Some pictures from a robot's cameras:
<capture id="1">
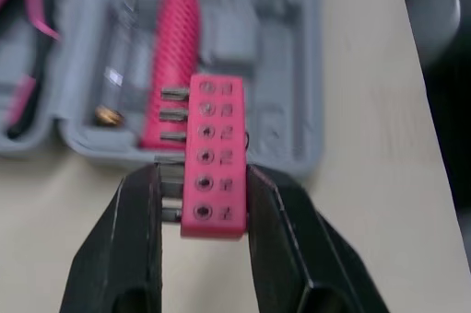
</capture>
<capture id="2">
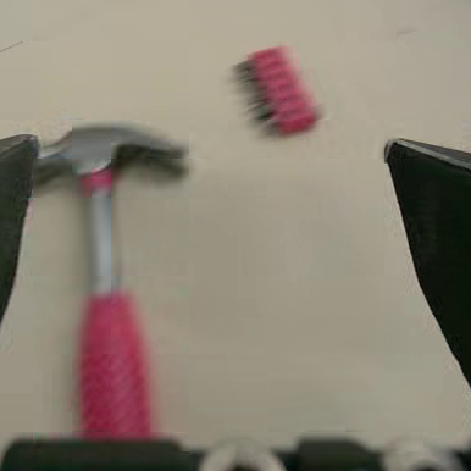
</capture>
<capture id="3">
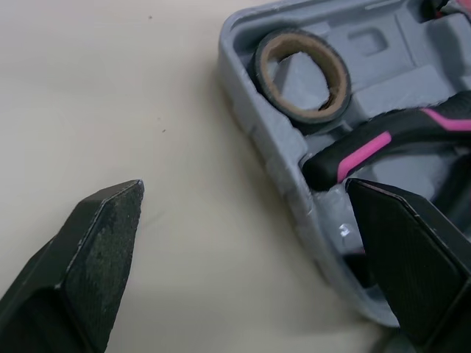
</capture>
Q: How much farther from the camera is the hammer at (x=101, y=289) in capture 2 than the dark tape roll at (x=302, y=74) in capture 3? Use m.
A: 0.06
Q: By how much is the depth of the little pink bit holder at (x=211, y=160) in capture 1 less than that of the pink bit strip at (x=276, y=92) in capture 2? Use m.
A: 0.13
